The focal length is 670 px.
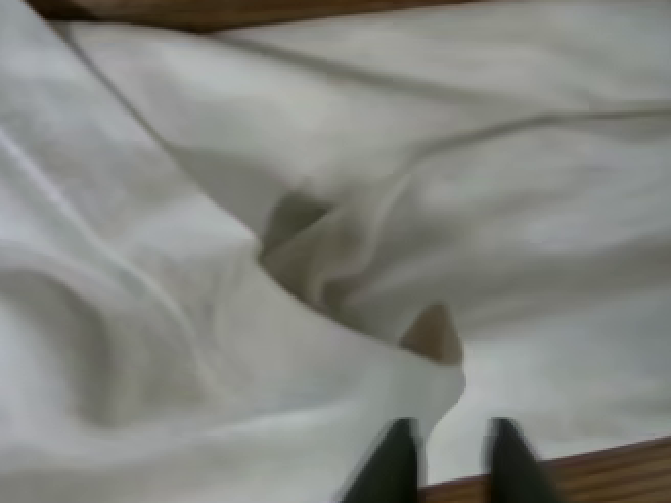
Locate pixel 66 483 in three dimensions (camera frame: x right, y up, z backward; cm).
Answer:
(-7.1, -6.3, -19.9)

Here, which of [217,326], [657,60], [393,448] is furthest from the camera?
[217,326]

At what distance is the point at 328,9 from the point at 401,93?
0.084 ft

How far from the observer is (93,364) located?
182 millimetres

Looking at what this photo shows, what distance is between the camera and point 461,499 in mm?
225

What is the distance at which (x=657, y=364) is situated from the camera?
0.671 ft

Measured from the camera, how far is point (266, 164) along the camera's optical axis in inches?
6.50

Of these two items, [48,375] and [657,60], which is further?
[48,375]

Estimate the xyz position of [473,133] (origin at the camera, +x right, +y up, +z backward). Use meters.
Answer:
(0.035, 0.030, -0.164)

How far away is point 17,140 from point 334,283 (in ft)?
0.261

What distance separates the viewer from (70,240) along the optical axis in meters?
0.171

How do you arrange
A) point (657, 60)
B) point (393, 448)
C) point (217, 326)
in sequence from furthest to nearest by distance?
1. point (217, 326)
2. point (657, 60)
3. point (393, 448)

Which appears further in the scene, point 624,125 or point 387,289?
point 387,289

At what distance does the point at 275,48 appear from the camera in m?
0.153

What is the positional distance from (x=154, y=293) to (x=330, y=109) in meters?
0.064

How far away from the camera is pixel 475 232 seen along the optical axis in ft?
0.585

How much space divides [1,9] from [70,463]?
11.7 cm

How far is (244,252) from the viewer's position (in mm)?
173

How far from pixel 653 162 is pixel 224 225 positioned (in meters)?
0.114

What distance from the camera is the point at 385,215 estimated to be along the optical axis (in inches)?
6.83

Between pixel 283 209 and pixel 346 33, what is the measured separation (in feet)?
0.152

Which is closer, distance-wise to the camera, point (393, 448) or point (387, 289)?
point (393, 448)

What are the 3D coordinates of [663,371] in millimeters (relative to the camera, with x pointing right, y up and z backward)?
(108, -40, -206)
